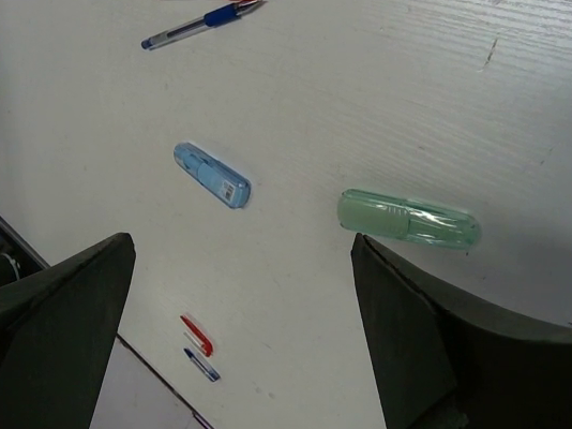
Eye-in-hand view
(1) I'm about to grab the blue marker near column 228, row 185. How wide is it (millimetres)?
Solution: I'd put it at 26 millimetres.
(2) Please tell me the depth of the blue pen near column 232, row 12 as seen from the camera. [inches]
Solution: The depth is 12 inches.
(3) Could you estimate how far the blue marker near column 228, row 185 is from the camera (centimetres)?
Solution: Close to 34 centimetres.
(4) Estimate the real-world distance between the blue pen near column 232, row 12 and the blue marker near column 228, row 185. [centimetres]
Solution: I'd say 13 centimetres.
